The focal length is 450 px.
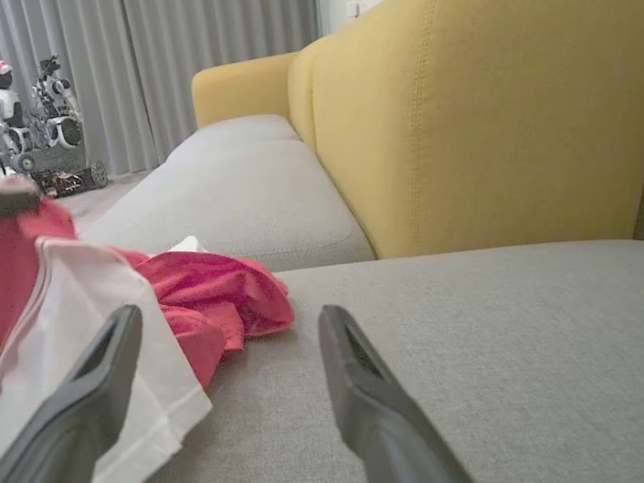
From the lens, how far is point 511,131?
0.60 m

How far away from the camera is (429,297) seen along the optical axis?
40.7 cm

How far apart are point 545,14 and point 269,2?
3315mm

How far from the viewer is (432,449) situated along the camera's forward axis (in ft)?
0.23

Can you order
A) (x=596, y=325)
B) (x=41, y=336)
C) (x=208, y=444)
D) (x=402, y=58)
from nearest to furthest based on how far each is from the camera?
(x=41, y=336)
(x=208, y=444)
(x=596, y=325)
(x=402, y=58)

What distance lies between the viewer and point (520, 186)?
2.050 feet

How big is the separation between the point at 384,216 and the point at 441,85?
0.638ft

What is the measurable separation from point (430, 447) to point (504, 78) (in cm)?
58.2

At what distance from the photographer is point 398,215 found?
0.67 m

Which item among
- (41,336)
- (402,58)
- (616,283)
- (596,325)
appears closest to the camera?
(41,336)

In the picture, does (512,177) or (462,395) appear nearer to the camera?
(462,395)

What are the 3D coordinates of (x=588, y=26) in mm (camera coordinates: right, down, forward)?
(286, -233, 574)

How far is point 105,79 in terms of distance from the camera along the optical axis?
134.12 inches

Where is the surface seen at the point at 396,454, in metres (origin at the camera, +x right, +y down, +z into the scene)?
(0.012, 0.033, 0.071)

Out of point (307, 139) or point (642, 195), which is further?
point (307, 139)

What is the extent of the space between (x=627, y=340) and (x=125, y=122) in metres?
3.79

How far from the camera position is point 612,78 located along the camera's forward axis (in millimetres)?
595

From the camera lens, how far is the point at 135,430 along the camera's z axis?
19.8 cm

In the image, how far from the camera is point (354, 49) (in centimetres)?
87.8

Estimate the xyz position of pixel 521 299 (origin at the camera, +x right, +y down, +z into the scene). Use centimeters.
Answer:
(15.6, 4.7, 39.8)

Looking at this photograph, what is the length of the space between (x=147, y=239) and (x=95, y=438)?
693 mm

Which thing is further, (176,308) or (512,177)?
(512,177)

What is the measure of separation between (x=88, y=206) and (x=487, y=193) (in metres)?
2.61
